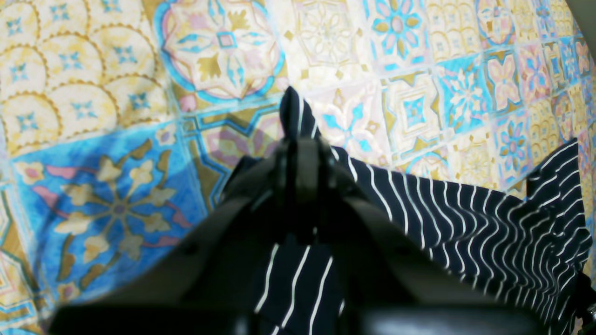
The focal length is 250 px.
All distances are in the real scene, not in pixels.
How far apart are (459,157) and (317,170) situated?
0.887 feet

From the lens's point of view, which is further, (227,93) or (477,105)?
(477,105)

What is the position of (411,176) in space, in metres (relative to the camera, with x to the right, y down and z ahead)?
(0.109, 0.007, 0.254)

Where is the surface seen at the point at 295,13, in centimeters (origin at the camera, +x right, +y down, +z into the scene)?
(-0.6, -12.9, 20.7)

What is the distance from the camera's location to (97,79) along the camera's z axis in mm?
150

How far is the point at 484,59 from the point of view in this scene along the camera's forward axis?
32.0 cm

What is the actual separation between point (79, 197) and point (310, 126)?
0.16m

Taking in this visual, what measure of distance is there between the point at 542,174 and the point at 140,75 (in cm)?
53.4

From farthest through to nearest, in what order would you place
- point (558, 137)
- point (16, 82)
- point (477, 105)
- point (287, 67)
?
1. point (558, 137)
2. point (477, 105)
3. point (287, 67)
4. point (16, 82)

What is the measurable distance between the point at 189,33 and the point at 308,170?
143 mm

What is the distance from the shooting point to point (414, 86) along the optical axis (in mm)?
265

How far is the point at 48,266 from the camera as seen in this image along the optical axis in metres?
0.14

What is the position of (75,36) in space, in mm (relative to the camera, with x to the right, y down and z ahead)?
(-134, -78, 146)

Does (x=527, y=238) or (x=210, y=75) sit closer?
(x=210, y=75)

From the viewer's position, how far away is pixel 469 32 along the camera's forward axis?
30.6cm

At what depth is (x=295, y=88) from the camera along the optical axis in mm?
207

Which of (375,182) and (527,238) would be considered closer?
(375,182)

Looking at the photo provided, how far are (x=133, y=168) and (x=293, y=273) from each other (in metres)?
0.13

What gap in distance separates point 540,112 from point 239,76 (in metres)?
0.46

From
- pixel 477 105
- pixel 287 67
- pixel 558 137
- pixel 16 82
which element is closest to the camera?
pixel 16 82

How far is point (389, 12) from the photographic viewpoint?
0.824ft

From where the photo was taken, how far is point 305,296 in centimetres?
19.0

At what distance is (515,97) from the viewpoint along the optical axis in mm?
354
